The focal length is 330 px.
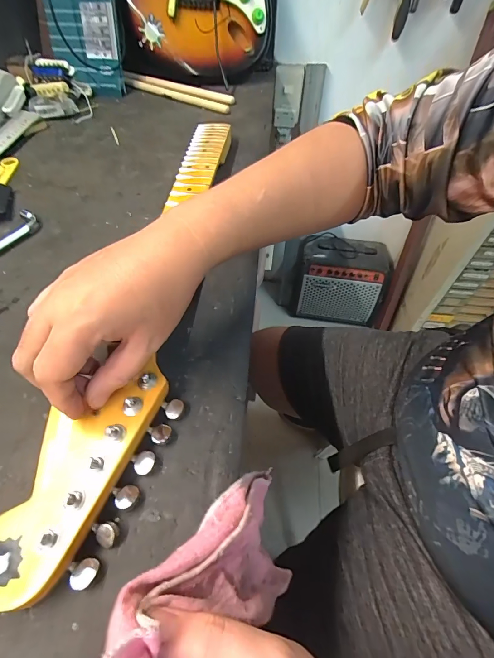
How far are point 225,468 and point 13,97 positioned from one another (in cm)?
75.6

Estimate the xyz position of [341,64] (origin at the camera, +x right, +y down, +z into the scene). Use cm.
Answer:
(24.5, -69.3, 87.9)

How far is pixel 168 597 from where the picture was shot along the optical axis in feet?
0.571

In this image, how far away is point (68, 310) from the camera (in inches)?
7.83

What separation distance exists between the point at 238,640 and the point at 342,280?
1.127 meters

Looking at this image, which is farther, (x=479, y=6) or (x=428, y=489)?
(x=479, y=6)

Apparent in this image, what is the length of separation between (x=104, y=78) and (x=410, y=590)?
0.967 m

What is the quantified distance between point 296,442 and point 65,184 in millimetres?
884

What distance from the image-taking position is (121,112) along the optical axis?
658mm

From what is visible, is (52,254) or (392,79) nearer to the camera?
(52,254)

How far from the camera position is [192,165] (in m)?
0.477

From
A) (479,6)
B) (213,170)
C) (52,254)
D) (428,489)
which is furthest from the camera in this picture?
(479,6)

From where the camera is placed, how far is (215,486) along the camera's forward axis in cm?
24.4

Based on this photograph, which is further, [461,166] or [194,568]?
[461,166]

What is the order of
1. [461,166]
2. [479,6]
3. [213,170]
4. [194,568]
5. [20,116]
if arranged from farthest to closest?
[479,6] > [20,116] > [213,170] > [461,166] > [194,568]

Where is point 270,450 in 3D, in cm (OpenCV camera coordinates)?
(7.0, 37.6, 101.1)

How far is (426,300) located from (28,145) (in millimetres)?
1056

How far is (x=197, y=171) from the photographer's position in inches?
18.39

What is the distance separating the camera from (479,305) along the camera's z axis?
1.003 meters

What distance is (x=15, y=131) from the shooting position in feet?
1.822

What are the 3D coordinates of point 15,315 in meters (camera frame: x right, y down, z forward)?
(-0.243, -0.014, 0.335)

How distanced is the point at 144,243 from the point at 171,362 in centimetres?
11.6

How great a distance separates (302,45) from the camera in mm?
942
